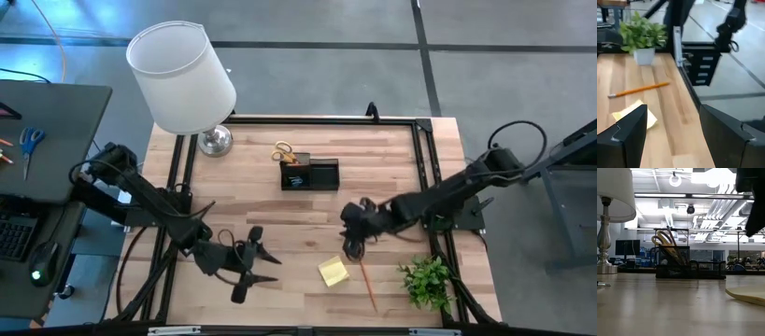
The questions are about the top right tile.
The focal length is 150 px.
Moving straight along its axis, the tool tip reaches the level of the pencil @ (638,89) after 311 millimeters.
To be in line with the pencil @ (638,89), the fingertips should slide 81 millimeters to the left.
